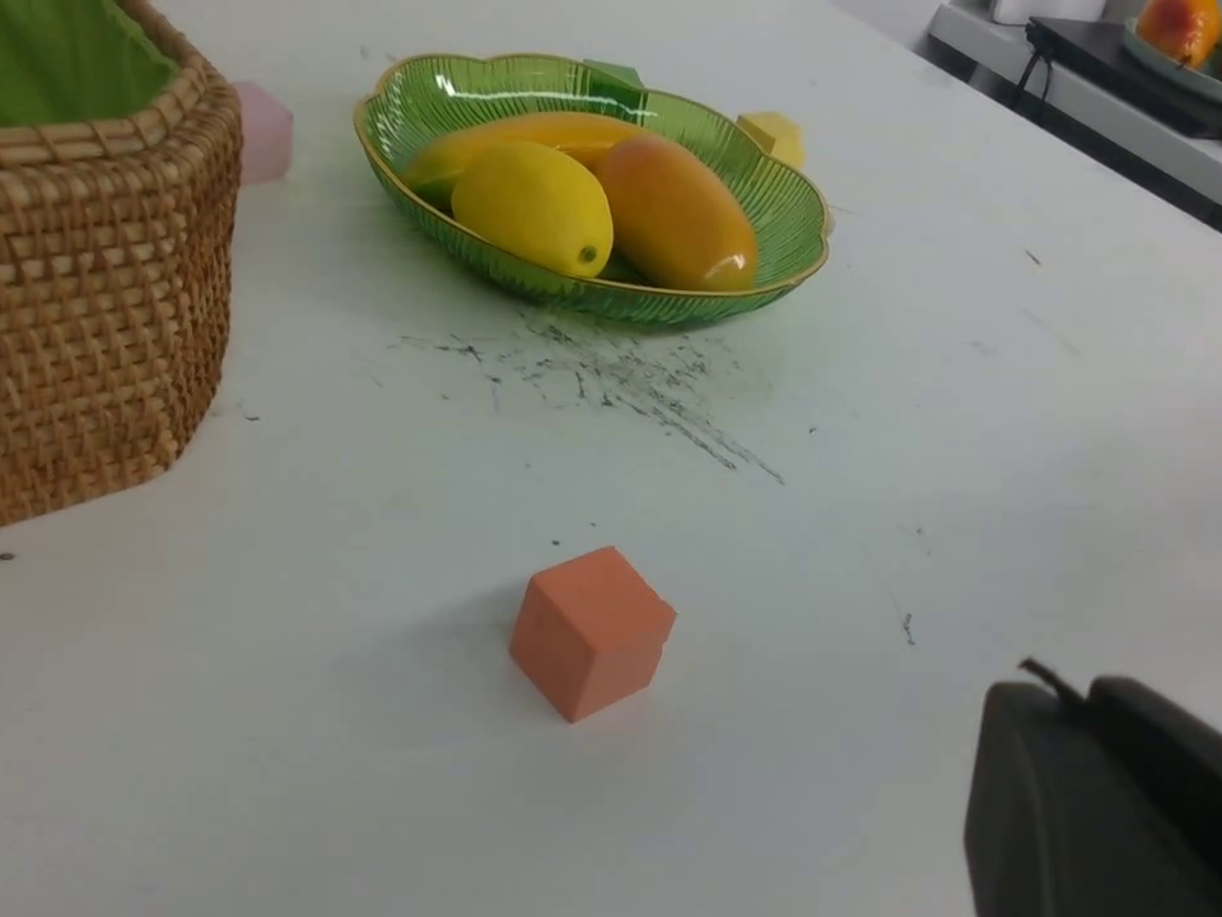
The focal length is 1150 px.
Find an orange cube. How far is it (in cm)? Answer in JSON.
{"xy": [591, 629], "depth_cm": 34.5}
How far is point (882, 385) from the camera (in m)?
0.591
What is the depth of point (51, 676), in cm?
31.8
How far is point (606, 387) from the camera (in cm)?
51.6
